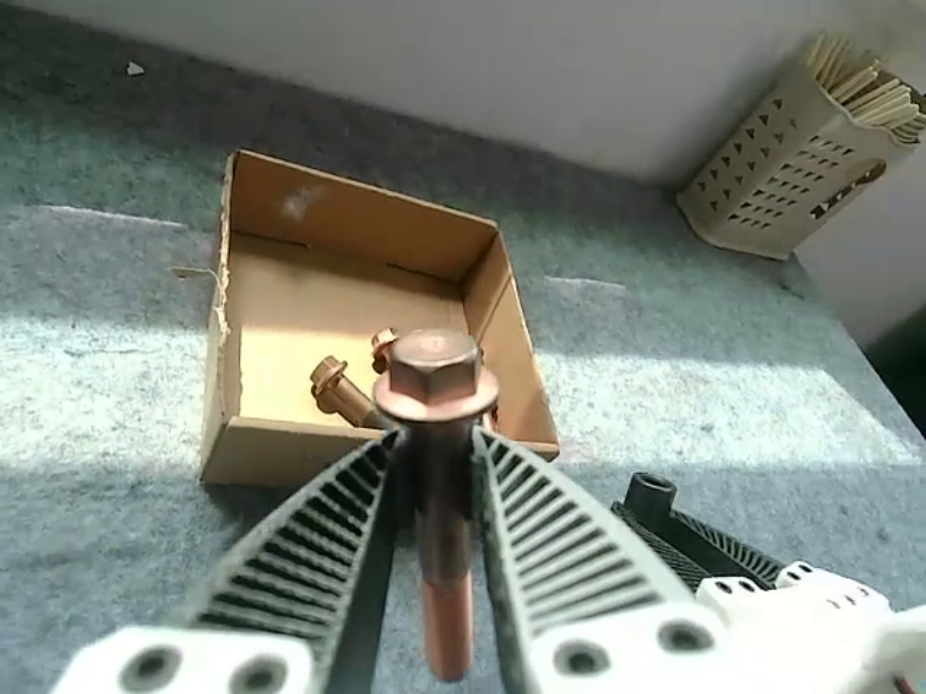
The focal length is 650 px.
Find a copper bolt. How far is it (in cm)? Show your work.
Location: (336, 393)
Edges: (328, 412), (360, 389)
Size in pixels = sqrt((360 - 328)**2 + (412 - 389)**2) = 39 px
True size ~ 1.9 cm
Depth = focal length * true size / size in pixels = 650 * 1.9 / 39 = 31.7 cm
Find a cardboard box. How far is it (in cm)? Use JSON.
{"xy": [329, 259], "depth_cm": 37.9}
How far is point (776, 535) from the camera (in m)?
0.439
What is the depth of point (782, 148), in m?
0.573
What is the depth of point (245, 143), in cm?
40.6
